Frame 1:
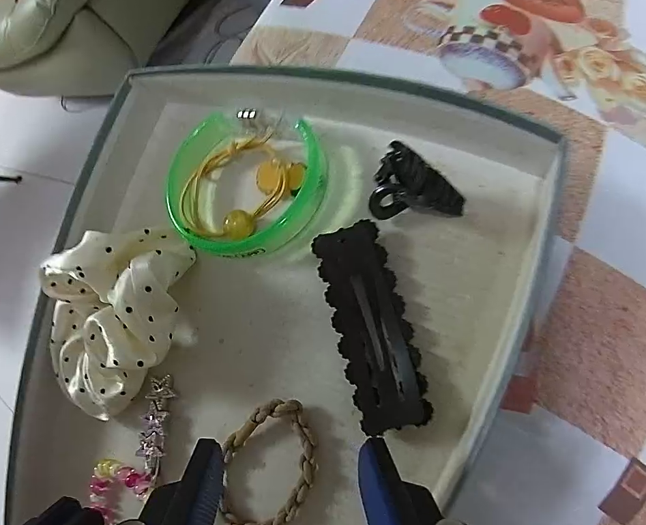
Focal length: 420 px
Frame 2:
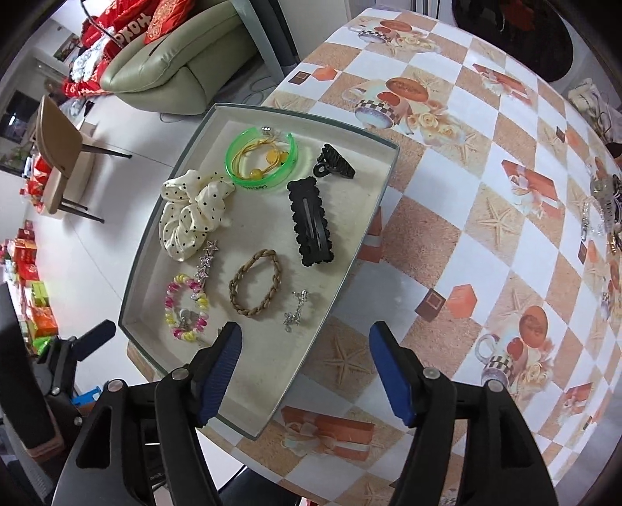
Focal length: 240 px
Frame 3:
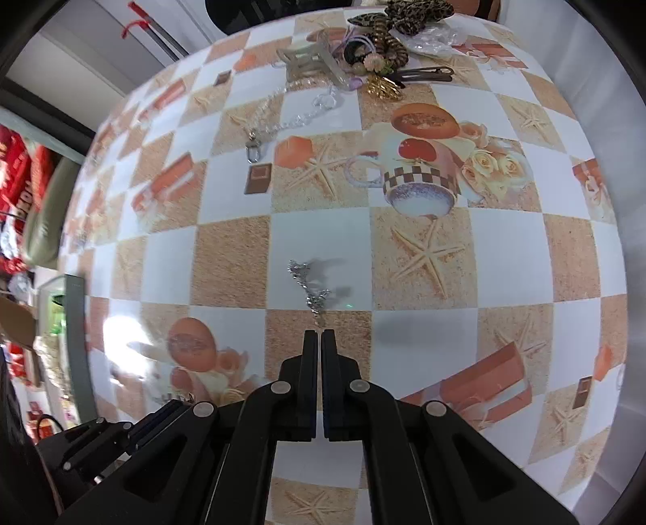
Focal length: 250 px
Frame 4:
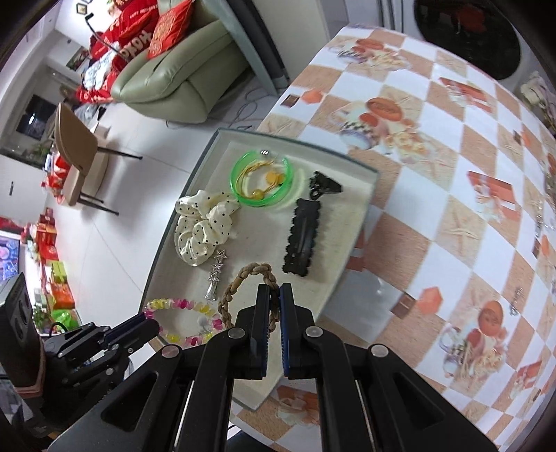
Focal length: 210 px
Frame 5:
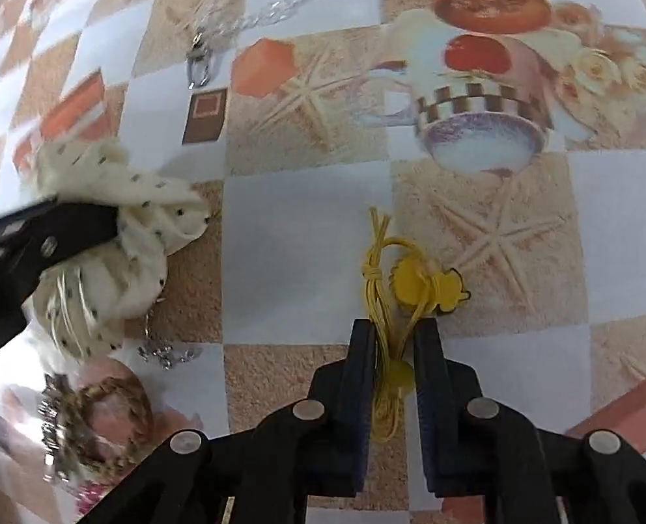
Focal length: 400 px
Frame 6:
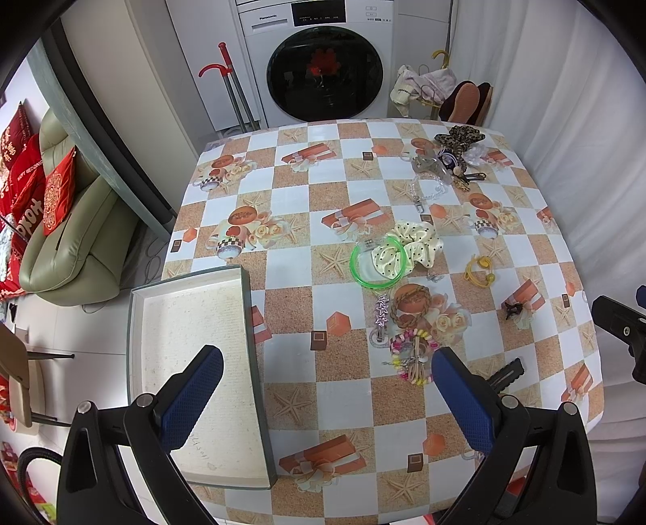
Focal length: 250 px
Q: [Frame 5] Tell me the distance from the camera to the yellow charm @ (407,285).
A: 135 mm
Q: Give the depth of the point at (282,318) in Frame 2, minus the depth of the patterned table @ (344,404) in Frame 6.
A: -62 mm
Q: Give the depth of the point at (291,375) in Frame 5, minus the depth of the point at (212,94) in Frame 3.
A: -59 mm
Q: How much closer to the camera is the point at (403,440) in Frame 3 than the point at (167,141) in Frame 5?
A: 129 mm
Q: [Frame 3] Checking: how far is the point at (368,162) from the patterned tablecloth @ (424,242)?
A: 67 mm
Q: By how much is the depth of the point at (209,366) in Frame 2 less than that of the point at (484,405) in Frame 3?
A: 37 mm
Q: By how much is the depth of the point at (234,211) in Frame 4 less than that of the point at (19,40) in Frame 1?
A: 368 mm
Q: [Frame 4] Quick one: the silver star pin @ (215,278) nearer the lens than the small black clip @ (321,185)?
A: nope
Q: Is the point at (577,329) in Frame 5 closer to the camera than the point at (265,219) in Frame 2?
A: yep
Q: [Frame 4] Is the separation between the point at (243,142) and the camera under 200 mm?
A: nope
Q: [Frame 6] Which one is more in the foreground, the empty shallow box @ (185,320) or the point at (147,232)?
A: the empty shallow box @ (185,320)
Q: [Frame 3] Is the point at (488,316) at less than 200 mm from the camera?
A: yep
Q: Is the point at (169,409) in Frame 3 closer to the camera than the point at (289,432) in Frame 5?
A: nope
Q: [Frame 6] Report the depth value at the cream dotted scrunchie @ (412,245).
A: 322 mm
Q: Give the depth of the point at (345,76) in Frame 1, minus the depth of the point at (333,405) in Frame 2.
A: -40 mm
